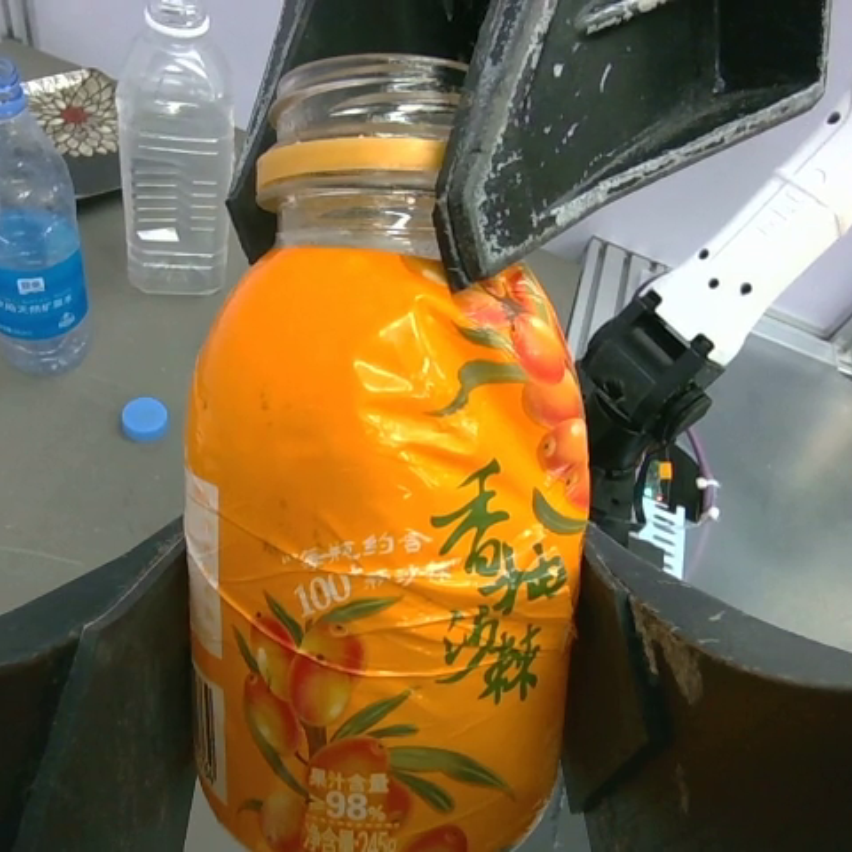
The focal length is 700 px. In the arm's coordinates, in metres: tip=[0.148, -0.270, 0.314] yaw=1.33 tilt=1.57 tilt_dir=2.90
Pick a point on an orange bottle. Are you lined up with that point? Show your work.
Orange bottle: at (387, 497)
Where the gripper would land, going straight down: (379, 516)
Offset right in the picture ~ -0.009 m
Offset up in the picture ~ -0.033 m, after correcting for the viewing angle (in raw pixels, the point is above the landing spot)
Picture right, in the arm's axes = (cos(yaw), sin(yaw)) = (cos(1.33), sin(1.33)) = (0.238, 0.971)
Picture up, in the arm's axes = (-sin(yaw), cos(yaw)) = (-0.971, 0.238)
Move = offset right * picture right + offset up * picture up = -0.009 * (0.238, 0.971) + (-0.033) * (-0.971, 0.238) = (0.030, -0.017) m
New position = tip + move = (0.148, -0.270) + (0.030, -0.017) = (0.178, -0.287) m
Length of the move = sqrt(0.030**2 + (-0.017)**2) = 0.034 m
Lined up (within 0.02 m)? 0.034 >= 0.02, so no
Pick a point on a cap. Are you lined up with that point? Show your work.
Cap: at (142, 416)
Where the gripper would land, going straight down: (379, 516)
Offset right in the picture ~ -0.122 m
Offset up in the picture ~ 0.247 m
Picture right, in the arm's axes = (cos(yaw), sin(yaw)) = (cos(1.33), sin(1.33)) = (0.238, 0.971)
Picture up, in the arm's axes = (-sin(yaw), cos(yaw)) = (-0.971, 0.238)
Move = offset right * picture right + offset up * picture up = -0.122 * (0.238, 0.971) + 0.247 * (-0.971, 0.238) = (-0.269, -0.060) m
New position = tip + move = (0.148, -0.270) + (-0.269, -0.060) = (-0.121, -0.330) m
Length of the move = sqrt((-0.269)**2 + (-0.060)**2) = 0.276 m
Lined up (within 0.02 m)? 0.276 >= 0.02, so no
